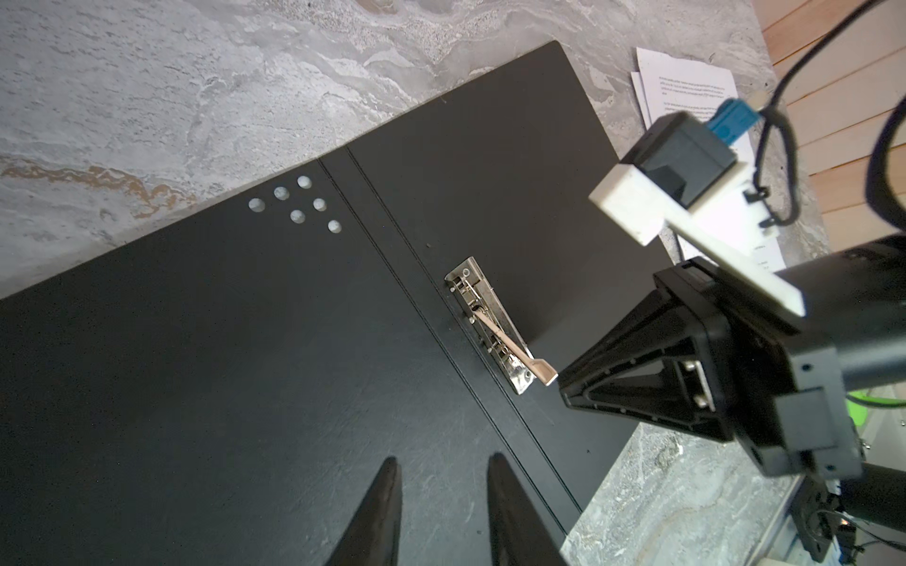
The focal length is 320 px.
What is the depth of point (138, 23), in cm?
16.9
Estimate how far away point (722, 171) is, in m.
0.128
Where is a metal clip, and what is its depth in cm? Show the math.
Pixel: (467, 281)
Edges: (454, 269), (534, 379)
Span in the image = √((534 - 454)² + (379 - 269)²) = 136 px
Actual span ≈ 9.9 cm
Distance = focal length · actual span / span in the image = 320 · 9.9 / 136 = 23.3 cm
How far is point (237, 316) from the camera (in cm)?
17.0
